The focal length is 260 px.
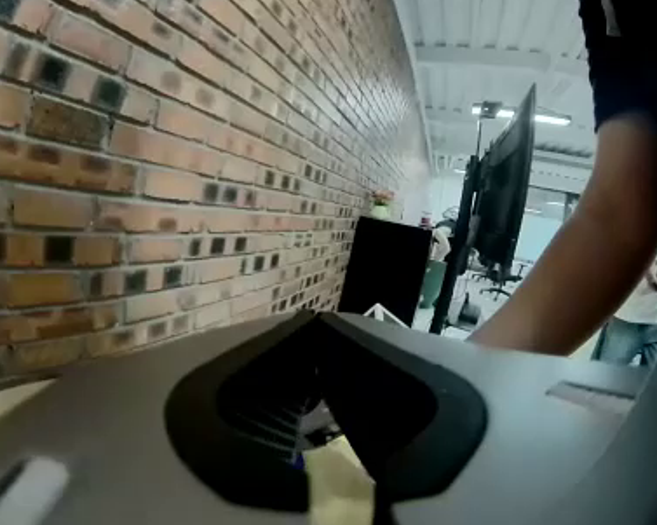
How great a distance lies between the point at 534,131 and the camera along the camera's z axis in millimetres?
796

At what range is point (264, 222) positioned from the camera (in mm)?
735

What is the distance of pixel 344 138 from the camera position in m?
1.081

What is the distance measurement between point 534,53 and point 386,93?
237.0 centimetres

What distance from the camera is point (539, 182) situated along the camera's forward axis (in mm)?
4792

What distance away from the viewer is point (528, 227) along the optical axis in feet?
16.630

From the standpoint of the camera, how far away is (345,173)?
1207 mm

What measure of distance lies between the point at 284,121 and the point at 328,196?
0.469 metres

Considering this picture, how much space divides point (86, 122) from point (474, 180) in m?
1.693

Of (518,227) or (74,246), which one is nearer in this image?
(74,246)

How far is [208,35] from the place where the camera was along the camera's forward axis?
35.1cm

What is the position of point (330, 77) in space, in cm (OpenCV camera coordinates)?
(1.4, -67.8, 81.3)

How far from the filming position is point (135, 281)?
1.398 feet

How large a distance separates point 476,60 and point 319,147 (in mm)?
2842

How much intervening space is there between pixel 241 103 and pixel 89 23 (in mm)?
353

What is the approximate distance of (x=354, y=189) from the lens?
4.536ft

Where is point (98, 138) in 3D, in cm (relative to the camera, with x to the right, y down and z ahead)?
(-34.3, -16.0, 27.8)

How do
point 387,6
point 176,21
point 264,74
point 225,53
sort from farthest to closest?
point 387,6 > point 264,74 > point 225,53 > point 176,21

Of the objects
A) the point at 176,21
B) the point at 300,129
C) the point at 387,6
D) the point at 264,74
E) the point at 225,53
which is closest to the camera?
the point at 176,21

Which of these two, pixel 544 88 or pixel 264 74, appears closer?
pixel 264 74

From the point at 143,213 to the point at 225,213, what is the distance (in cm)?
20.8

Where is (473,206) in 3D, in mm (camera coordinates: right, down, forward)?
(904, -307, 1510)

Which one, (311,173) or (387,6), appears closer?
(311,173)
